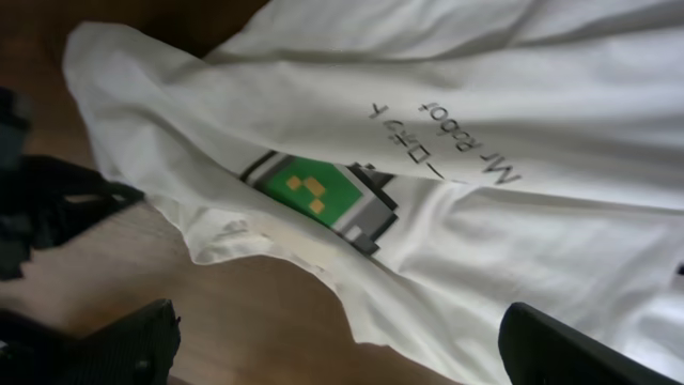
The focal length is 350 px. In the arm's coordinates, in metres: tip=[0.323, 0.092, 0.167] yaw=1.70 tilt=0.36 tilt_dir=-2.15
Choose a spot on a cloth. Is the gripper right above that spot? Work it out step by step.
Cloth: pixel (509, 101)
Where the gripper would land: (406, 193)
Gap right in the picture ≈ 0.065 m
Gap up in the picture ≈ 0.067 m
Picture right, in the arm's axes = (cos(yaw), sin(yaw)) = (cos(1.70), sin(1.70)) = (-0.129, 0.992)
Picture up, in the arm's axes = (-sin(yaw), cos(yaw)) = (-0.992, -0.129)
Move = gap right × picture right + gap up × picture up = 0.065 × (-0.129, 0.992) + 0.067 × (-0.992, -0.129) = (-0.075, 0.056) m
Target = tip + move = (0.323, 0.092) + (-0.075, 0.056) = (0.248, 0.148) m
Distance to move = √((-0.075)² + 0.056²) = 0.094 m
Lined up (within 0.02 m)? 0.094 ≥ 0.02, so no
